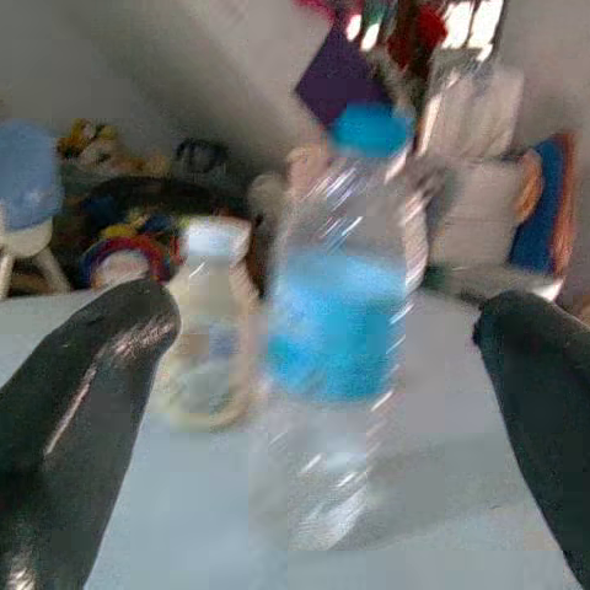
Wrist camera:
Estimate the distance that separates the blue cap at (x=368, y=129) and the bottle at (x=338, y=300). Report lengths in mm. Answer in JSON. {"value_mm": 74}
